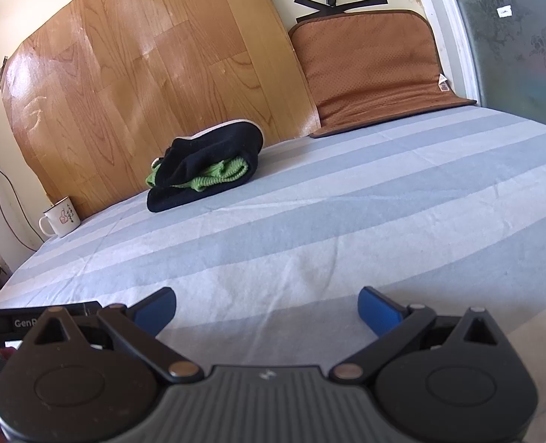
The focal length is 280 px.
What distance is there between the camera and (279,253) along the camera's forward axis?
0.221m

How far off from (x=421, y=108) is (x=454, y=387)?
51.1cm

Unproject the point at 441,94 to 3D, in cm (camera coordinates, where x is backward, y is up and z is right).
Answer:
(-48.1, 27.8, 36.8)

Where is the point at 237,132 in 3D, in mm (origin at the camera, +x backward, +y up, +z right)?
(-385, 129, -51)

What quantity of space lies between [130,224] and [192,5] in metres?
0.431

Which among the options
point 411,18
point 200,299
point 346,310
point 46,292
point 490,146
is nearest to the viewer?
point 346,310

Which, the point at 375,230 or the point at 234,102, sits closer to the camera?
the point at 375,230

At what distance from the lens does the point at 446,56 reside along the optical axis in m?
0.469

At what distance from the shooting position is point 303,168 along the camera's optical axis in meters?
0.365

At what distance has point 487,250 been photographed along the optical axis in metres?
0.143

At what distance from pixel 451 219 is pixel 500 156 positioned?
14.2 cm

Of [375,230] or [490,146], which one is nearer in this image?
[375,230]

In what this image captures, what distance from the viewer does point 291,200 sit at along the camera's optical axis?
0.968 feet

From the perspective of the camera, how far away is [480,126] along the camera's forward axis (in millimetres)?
310

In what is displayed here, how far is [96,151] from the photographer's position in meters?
0.512

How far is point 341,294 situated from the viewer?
0.163 m

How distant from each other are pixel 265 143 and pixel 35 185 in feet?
1.963

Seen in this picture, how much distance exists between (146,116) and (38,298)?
40.0 cm

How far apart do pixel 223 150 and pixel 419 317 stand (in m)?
0.316

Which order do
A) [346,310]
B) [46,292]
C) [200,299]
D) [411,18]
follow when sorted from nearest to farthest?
[346,310]
[200,299]
[46,292]
[411,18]

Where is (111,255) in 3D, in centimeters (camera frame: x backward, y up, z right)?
(-34.1, -4.7, -22.6)

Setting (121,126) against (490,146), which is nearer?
(490,146)

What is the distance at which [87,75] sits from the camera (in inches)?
17.00
